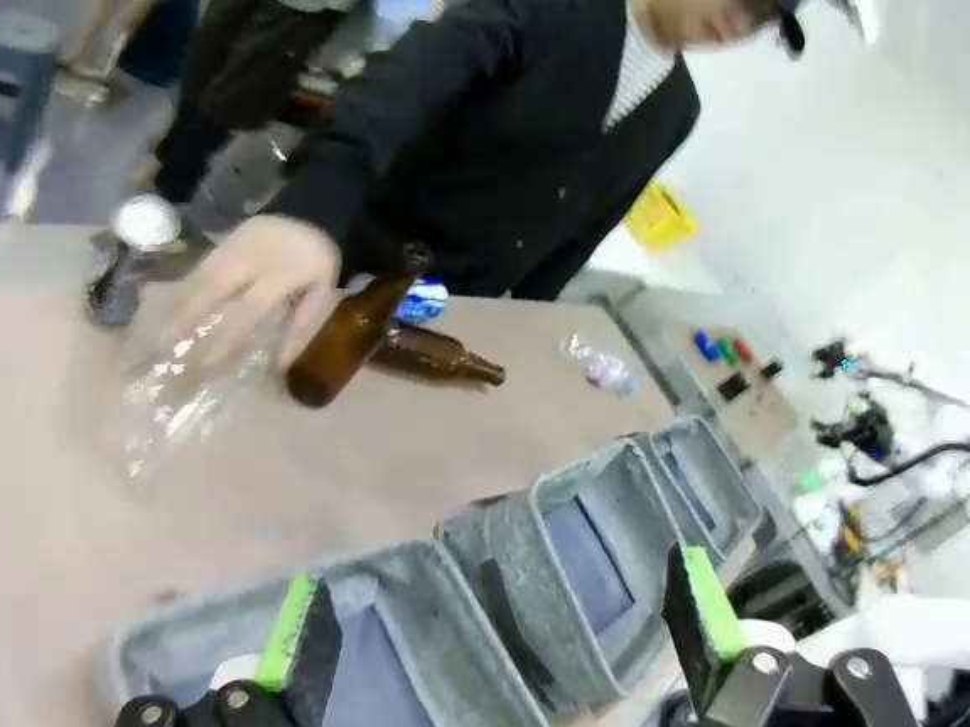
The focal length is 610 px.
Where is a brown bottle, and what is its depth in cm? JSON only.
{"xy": [356, 328], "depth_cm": 51.8}
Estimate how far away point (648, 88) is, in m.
0.767
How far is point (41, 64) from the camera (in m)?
1.225
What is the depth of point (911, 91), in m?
2.369
